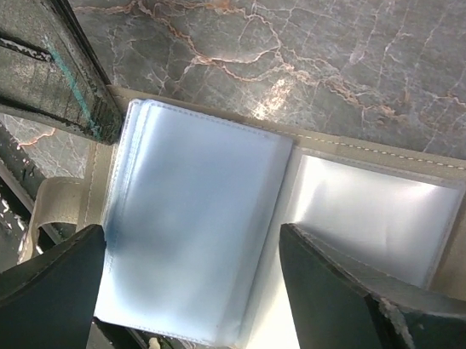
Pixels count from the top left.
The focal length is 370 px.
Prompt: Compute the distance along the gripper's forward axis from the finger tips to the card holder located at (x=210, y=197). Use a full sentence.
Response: Ignoring sideways offset, the card holder located at (x=210, y=197) is ahead of the fingertips along the gripper's axis by 0.8 centimetres.

